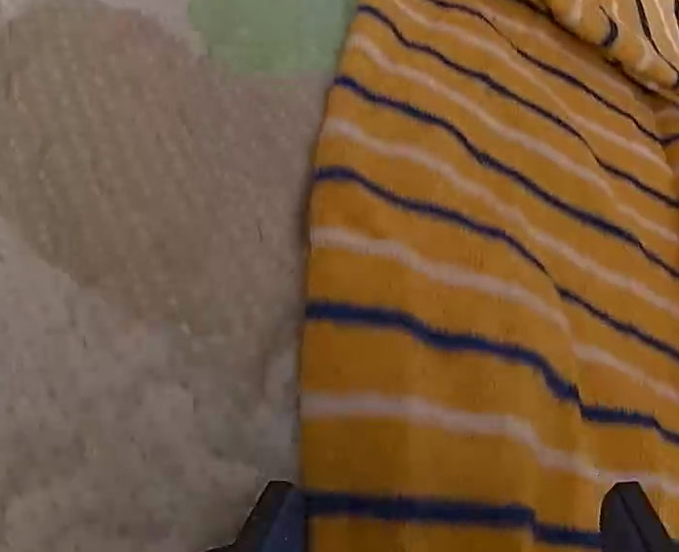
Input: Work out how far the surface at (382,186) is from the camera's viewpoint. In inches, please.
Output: around 6.3 inches
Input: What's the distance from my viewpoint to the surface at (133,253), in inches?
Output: around 5.1 inches
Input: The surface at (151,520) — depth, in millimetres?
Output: around 111 millimetres
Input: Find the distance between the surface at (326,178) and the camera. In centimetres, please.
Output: around 15.8 centimetres
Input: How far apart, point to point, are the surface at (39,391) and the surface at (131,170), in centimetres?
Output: around 5.6 centimetres
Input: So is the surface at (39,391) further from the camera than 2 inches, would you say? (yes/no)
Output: yes
